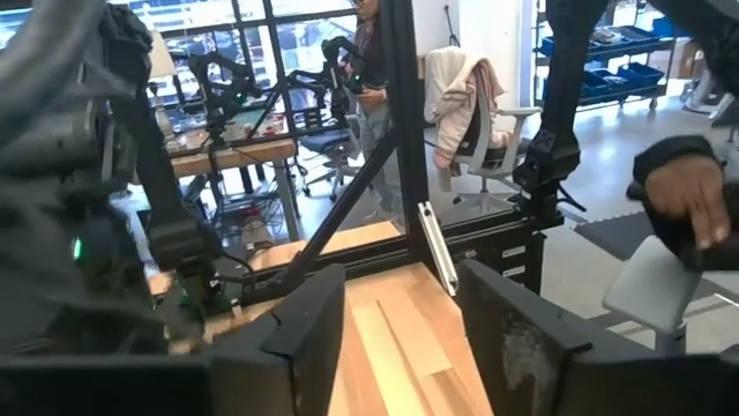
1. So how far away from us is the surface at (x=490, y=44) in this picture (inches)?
150.8 in
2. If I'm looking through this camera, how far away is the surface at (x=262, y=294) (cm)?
58.9 cm
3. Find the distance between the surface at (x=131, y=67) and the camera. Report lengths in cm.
42.1 cm
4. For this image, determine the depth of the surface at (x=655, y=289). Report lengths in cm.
59.9 cm
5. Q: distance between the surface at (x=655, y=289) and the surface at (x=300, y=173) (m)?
2.472 m
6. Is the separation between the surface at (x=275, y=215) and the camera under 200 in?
Yes
